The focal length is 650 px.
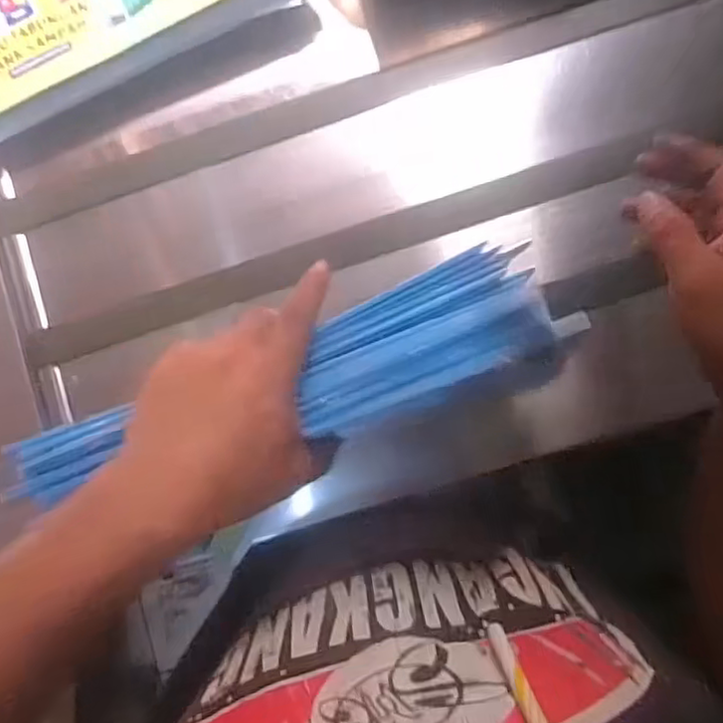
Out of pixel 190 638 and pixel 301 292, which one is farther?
pixel 190 638

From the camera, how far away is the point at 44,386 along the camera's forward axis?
0.525 m

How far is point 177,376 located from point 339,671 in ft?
0.546

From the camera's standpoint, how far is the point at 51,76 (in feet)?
1.670

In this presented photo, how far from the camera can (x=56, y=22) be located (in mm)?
503

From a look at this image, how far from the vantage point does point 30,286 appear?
53.6 centimetres

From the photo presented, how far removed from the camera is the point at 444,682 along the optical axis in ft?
0.919

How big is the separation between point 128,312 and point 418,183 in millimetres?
265

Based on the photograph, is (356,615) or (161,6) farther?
(161,6)

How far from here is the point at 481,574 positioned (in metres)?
0.379

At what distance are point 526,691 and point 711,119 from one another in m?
0.491

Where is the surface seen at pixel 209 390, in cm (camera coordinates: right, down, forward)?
(-7.8, 1.5, 32.7)

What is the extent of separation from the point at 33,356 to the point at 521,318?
1.328ft

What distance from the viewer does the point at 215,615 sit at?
0.460 meters

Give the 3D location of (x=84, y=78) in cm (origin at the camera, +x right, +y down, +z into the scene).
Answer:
(-22.6, -22.9, 52.0)

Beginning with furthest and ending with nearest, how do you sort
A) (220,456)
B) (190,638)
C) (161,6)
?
(161,6)
(190,638)
(220,456)

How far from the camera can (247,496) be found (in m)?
0.328

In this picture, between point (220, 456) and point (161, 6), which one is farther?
point (161, 6)

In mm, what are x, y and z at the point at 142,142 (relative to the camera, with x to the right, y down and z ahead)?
(-184, -183, 538)

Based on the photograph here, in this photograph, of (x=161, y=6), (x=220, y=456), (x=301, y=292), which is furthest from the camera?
(x=161, y=6)

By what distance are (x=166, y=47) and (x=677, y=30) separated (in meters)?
0.411

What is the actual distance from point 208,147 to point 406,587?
38.3cm

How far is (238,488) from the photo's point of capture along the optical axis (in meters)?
0.321
